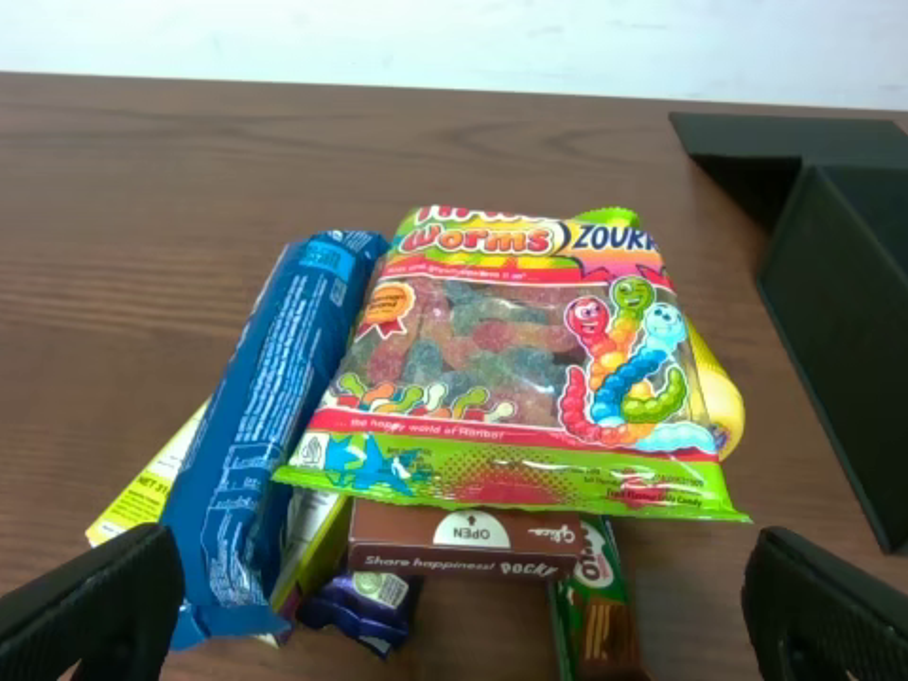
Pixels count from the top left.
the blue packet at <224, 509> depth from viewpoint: 18.3 centimeters.
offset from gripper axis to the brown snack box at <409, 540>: 1.5 centimeters to the left and 6.7 centimeters down.
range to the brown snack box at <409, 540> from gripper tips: 10.1 centimeters.
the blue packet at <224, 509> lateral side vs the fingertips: Left.
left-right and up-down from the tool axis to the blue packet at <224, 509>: 7.0 centimeters to the left and 5.3 centimeters down.
